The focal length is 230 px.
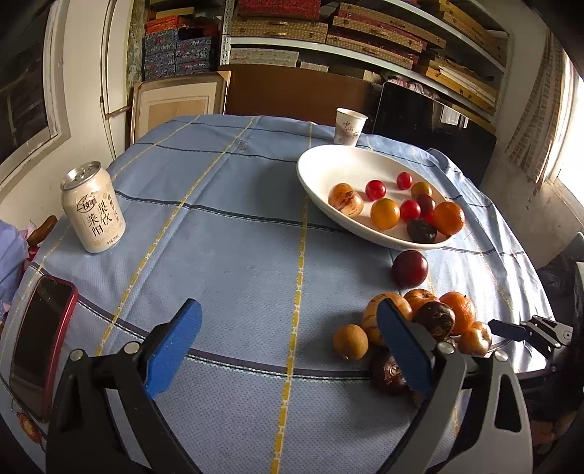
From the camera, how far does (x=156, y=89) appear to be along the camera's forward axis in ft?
3.137

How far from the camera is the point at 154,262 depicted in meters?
0.199

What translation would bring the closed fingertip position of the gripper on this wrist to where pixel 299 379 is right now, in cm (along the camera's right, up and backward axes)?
(0.8, -6.9, -1.3)

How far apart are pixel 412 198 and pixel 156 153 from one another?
0.470 meters

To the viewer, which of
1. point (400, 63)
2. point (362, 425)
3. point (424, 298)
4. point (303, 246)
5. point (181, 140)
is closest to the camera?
point (362, 425)

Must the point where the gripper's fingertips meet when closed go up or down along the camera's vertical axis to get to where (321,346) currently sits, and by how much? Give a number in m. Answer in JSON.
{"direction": "down", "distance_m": 0.051}

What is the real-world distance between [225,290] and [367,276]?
141 mm

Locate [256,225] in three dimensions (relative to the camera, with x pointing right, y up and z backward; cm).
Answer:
(-3.7, 1.8, -25.5)

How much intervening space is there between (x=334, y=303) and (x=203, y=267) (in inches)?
5.01

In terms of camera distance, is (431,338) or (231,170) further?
(231,170)

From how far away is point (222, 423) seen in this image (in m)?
0.112

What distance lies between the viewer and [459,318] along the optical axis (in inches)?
6.05

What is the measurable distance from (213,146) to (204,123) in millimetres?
168

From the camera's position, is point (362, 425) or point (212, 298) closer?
point (362, 425)

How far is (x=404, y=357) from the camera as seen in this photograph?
74 millimetres

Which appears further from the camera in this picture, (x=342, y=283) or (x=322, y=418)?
(x=342, y=283)

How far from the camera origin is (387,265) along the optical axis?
0.236 metres

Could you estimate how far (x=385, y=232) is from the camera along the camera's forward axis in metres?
0.263

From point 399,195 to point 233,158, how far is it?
0.964 ft

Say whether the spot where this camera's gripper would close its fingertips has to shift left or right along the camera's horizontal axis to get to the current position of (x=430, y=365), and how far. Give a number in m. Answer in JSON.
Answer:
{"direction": "right", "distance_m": 0.050}

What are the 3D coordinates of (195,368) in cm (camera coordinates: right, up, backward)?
(-7.0, -9.6, -13.8)

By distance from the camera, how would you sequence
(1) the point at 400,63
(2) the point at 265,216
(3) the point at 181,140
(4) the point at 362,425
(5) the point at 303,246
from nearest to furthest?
(4) the point at 362,425, (5) the point at 303,246, (2) the point at 265,216, (3) the point at 181,140, (1) the point at 400,63

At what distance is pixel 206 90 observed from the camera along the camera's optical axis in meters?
1.004

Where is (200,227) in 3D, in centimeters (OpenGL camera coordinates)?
(-10.0, 1.5, -24.1)

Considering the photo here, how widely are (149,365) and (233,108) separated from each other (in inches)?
53.90

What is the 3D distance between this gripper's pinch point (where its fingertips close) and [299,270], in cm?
8.8

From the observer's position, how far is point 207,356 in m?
0.147
